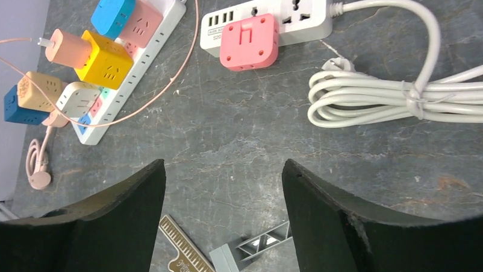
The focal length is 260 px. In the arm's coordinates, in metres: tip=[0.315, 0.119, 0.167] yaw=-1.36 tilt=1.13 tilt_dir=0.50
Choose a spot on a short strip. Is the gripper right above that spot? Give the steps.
Short strip: pixel (298, 7)
Where the gripper would land: (301, 169)
Offset right in the picture ≈ 0.015 m
Offset up in the picture ≈ 0.170 m
Picture right, in the arm's axes = (cos(yaw), sin(yaw)) = (cos(-1.36), sin(-1.36)) = (0.209, -0.978)
Picture up, in the arm's axes = (-sin(yaw), cos(yaw)) = (0.978, 0.209)
Move = offset right · picture right + offset up · picture up = 0.015 · (0.209, -0.978) + 0.170 · (0.978, 0.209) = (0.169, 0.021) m
Target = tip + move = (0.315, 0.119) + (0.169, 0.021) = (0.484, 0.140) m
Length of the move = √(0.169² + 0.021²) = 0.170 m
Lined up (within 0.02 m)? 0.170 ≥ 0.02, so no
